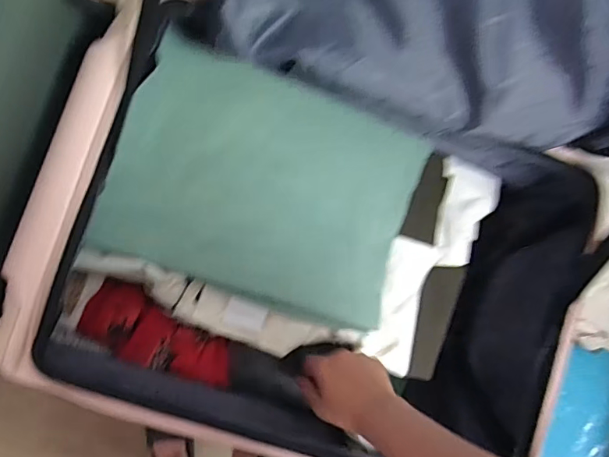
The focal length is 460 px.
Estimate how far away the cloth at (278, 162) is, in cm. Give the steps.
Endpoints: (122, 128), (403, 221)
Actual size ≈ 35.2 cm
Size in pixels = √((403 - 122)² + (221 - 128)²) = 296 px
Depth = focal length · actual size / size in pixels = 460 · 35.2 / 296 = 54.7 cm
